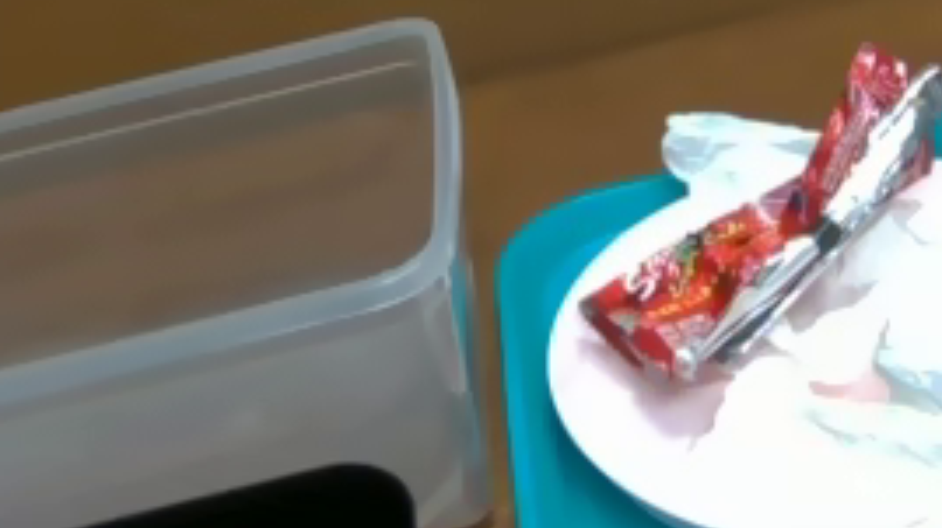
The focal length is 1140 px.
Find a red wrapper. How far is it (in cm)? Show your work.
Position in the image: (653, 309)
Endpoints: (620, 351), (902, 94)
Size in pixels = √((902 - 620)² + (351 - 94)²) = 382 px
Physical size ≈ 12.2 cm
Depth = focal length × physical size / size in pixels = 1140 × 12.2 / 382 = 36.4 cm
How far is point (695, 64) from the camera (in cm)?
58.7
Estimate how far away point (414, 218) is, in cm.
46.4
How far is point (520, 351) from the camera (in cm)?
39.2
